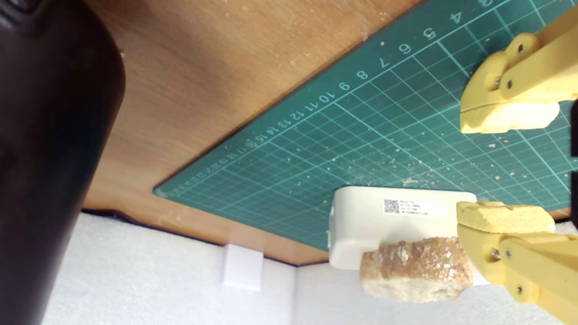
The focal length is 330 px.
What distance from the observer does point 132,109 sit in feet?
0.874

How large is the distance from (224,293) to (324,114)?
1.359 ft

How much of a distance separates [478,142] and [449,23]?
11.9 cm

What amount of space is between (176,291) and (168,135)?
0.307 metres

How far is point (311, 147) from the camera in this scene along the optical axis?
0.285 metres

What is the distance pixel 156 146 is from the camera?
0.313 metres

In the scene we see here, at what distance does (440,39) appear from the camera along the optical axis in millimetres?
179

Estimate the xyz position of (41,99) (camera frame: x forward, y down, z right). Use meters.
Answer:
(0.124, -0.027, -0.089)

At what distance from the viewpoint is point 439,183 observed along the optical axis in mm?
314

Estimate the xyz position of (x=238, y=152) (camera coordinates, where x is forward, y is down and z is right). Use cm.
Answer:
(30.5, -1.7, -3.7)

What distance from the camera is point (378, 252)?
0.304m

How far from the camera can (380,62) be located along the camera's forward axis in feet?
0.645

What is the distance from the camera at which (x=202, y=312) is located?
1.714 ft

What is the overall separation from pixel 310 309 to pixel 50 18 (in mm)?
586

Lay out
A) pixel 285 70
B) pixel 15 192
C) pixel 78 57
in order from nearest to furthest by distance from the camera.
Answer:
pixel 15 192, pixel 78 57, pixel 285 70

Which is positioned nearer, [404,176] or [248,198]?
[404,176]

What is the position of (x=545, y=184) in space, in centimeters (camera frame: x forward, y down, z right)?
(29.9, 1.2, 24.0)

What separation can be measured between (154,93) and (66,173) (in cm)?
12.9

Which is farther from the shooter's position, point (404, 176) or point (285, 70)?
point (404, 176)

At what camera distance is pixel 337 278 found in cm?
58.9

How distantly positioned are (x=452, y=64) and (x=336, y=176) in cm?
15.4

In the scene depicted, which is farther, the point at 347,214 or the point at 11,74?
the point at 347,214

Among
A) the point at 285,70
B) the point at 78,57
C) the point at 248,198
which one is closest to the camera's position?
the point at 78,57
